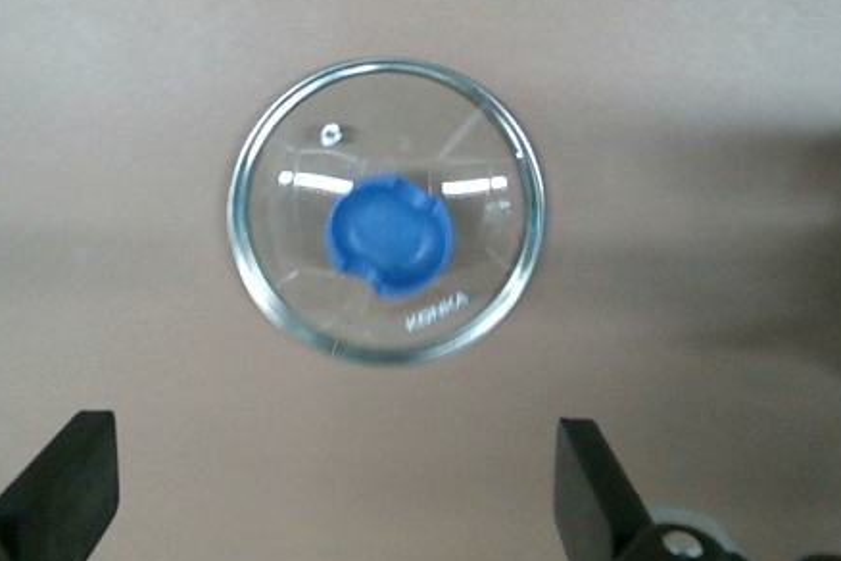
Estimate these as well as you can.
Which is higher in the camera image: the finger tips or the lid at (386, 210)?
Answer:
The lid at (386, 210) is higher in the camera image.
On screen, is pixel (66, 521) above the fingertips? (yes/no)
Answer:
No.
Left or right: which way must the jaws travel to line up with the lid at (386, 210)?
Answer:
My answer: right.
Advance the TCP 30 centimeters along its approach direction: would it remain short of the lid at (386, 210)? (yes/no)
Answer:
No
